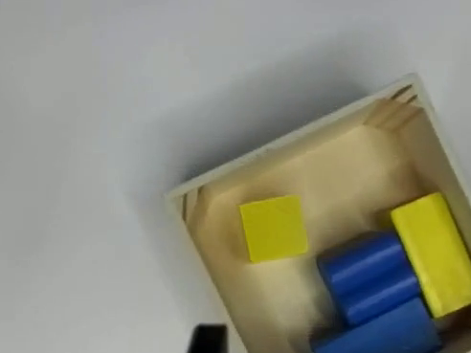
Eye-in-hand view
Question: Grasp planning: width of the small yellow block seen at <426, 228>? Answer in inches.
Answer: 1.1 inches

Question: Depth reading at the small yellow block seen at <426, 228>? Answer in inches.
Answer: 13.9 inches

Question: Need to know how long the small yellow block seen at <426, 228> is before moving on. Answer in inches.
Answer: 2.3 inches

